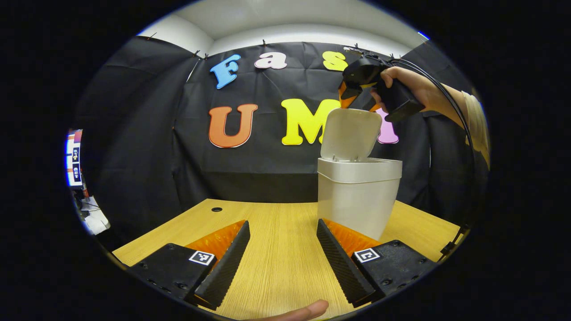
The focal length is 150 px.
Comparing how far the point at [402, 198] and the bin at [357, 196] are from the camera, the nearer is the bin at [357, 196].
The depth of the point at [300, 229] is 42.9 cm.
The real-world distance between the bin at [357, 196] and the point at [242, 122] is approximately 66.9 cm.
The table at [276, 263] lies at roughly 25.5 cm from the camera.
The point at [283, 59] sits 69.0 cm from the camera.
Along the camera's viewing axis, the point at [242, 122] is 70.6 cm out.
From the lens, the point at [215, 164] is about 69.9 cm away.
